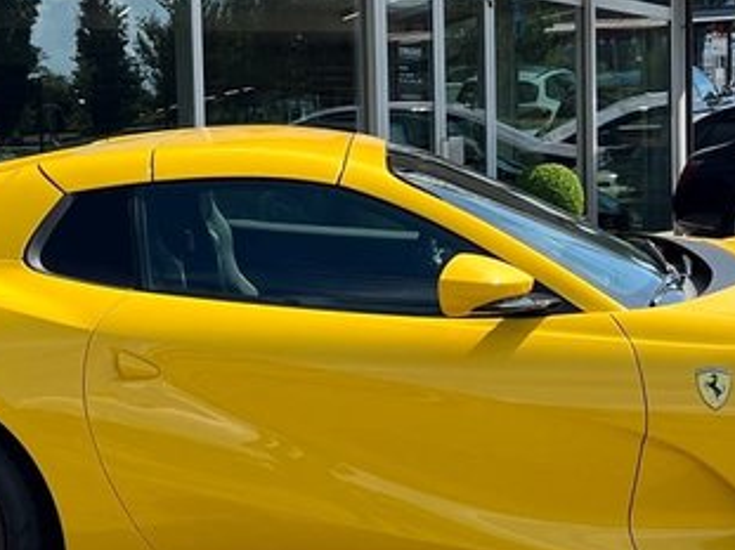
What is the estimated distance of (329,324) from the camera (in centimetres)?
373

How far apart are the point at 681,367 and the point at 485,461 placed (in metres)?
0.54

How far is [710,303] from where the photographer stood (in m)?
3.81

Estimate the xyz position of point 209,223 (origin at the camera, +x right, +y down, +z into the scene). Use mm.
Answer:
(-422, -140, 3968)

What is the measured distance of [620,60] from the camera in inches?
569

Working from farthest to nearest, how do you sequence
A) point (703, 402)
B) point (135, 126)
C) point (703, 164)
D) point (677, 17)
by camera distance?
1. point (677, 17)
2. point (703, 164)
3. point (135, 126)
4. point (703, 402)

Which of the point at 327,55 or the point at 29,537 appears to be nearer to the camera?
the point at 29,537

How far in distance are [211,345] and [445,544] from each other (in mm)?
765

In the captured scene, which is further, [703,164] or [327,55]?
[703,164]

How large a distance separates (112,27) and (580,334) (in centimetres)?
528

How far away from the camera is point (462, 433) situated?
11.9 ft

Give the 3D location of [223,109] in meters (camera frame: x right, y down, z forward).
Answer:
(-0.89, -1.02, 9.16)

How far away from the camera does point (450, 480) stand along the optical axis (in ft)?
12.0

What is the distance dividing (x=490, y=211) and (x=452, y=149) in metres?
7.72

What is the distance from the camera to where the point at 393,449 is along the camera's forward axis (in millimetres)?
3647

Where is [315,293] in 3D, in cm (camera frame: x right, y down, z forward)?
(-13, 5, 382)

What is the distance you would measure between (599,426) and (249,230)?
3.52 feet

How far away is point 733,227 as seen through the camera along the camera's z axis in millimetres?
12073

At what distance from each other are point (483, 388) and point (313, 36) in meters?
6.74

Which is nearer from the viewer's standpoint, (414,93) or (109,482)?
(109,482)

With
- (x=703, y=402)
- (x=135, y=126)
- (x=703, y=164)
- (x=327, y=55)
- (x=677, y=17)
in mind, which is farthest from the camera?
(x=677, y=17)

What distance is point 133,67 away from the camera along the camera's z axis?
334 inches

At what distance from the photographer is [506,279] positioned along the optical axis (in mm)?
3609
